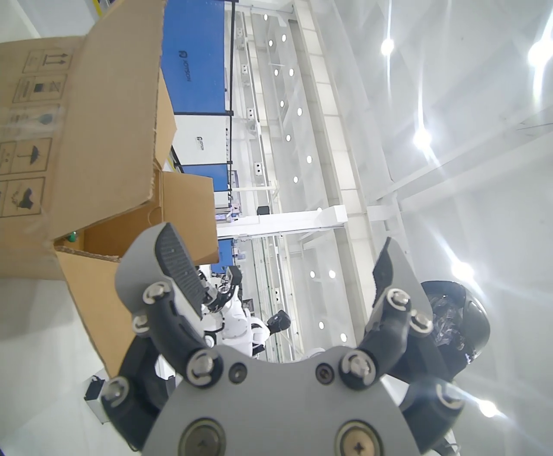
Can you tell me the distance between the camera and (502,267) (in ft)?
9.63

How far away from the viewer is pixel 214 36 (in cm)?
192.3

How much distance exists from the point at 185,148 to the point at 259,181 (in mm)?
3337

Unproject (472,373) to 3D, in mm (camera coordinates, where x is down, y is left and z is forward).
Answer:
(2555, -3322, 3271)

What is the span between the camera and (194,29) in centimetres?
183.5

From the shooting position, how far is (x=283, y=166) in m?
6.80

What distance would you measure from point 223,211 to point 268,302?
3346 mm

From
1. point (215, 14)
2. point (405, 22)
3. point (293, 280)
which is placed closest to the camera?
point (215, 14)

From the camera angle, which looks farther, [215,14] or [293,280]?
[293,280]

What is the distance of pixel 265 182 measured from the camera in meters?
6.73

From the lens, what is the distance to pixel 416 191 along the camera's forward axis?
4130 millimetres

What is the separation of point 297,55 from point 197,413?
25.346 feet

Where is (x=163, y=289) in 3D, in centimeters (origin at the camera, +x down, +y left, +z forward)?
(2.3, 4.5, 7.7)

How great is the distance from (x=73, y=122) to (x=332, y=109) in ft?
19.83

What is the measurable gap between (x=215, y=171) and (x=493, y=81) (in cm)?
484.7

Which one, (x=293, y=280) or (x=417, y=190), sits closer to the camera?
(x=417, y=190)

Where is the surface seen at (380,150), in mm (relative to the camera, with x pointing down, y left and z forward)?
(-1709, -2174, 4524)

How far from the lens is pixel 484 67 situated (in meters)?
2.76

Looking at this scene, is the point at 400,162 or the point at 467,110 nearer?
the point at 467,110

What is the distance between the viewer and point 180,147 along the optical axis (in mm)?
3475

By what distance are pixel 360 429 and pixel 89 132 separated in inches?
9.44

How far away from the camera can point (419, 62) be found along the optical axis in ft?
11.92

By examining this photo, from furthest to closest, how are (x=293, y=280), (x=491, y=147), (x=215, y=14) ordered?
(x=293, y=280)
(x=491, y=147)
(x=215, y=14)
